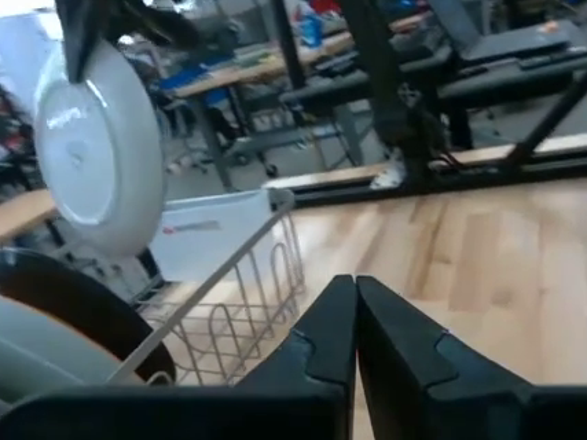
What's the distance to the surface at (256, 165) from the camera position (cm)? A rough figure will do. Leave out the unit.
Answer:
398
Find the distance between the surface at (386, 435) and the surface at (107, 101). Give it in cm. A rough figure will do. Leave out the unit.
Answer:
38
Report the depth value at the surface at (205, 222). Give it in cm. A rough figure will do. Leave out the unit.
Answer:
53
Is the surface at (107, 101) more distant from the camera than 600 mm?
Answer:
Nope
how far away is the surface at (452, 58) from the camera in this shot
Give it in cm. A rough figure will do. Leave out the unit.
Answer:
111
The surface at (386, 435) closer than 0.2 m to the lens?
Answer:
Yep
